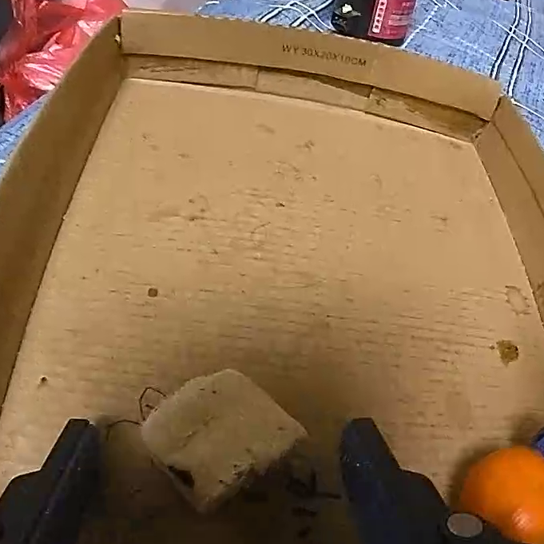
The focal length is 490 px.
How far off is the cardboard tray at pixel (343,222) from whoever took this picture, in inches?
It's roughly 7.3 in from the lens.
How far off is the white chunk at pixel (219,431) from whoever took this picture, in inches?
It's roughly 4.1 in from the lens.
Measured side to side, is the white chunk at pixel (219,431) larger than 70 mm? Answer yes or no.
no
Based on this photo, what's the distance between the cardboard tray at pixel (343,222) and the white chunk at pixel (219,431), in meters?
Roughly 0.111 m.
